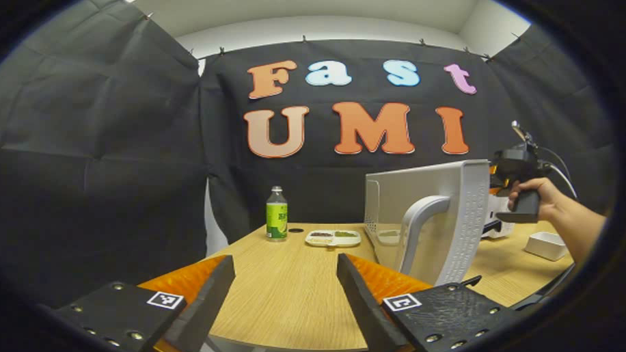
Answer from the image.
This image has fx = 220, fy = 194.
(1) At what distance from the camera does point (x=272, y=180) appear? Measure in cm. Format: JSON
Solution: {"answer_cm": 102.3}
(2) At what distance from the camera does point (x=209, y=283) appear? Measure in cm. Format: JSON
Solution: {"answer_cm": 9.7}
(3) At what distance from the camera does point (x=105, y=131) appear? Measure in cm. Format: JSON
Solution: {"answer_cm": 48.8}
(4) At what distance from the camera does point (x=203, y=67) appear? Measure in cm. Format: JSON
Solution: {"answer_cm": 109.6}
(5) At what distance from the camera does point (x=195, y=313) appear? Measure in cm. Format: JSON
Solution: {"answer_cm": 6.6}
